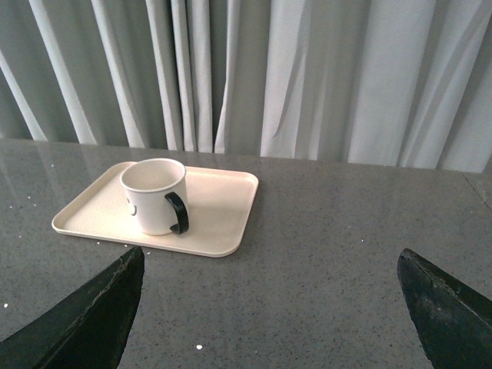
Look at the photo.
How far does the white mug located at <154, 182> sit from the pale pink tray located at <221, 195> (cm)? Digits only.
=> 12.3
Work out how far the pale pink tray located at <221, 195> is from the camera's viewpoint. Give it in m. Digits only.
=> 0.560
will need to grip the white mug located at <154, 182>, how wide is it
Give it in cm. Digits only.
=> 8.2
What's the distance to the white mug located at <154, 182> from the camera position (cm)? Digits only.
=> 49.5
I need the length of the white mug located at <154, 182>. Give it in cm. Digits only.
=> 12.0
